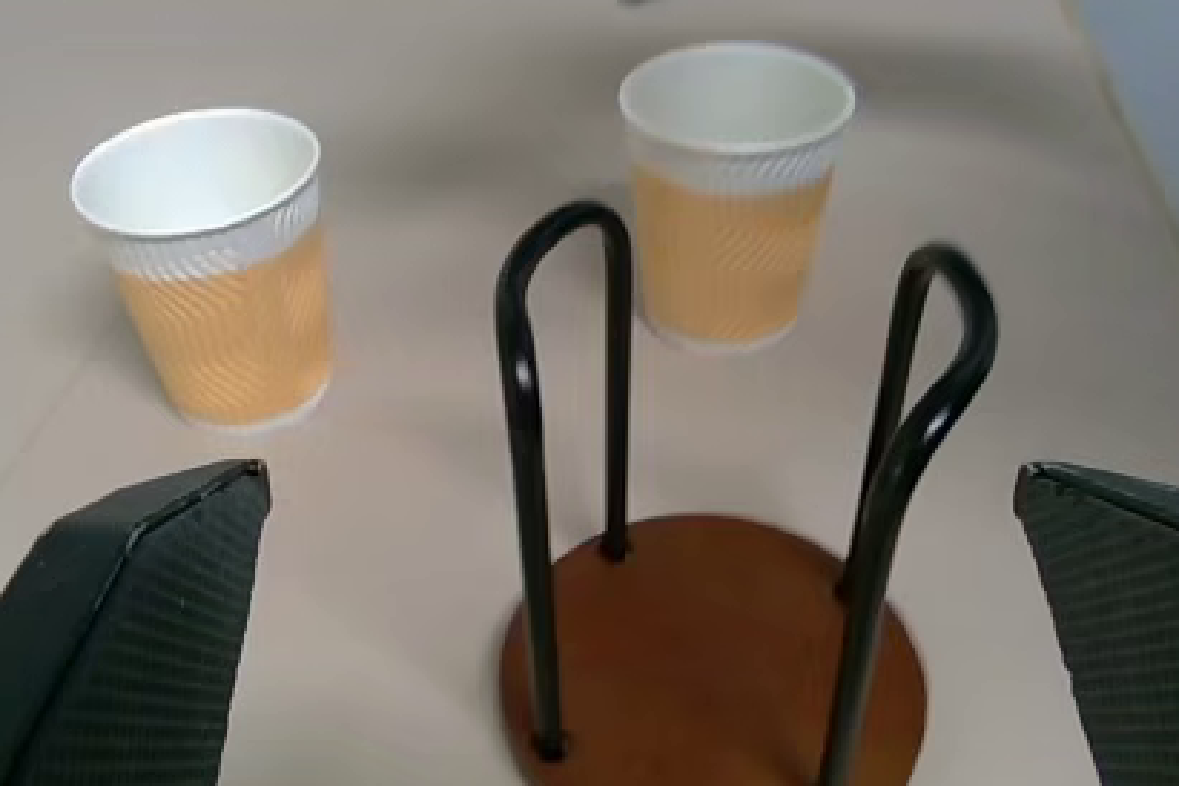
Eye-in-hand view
1. To grasp the paper cup at (199,199), what opening width is needed in cm? Number only.
6.4
2. Length of the paper cup at (199,199) (longest side) in cm? Number only.
10.3
3. How far off is the paper cup at (199,199) from whoever took this picture in cm? Number only.
38.3
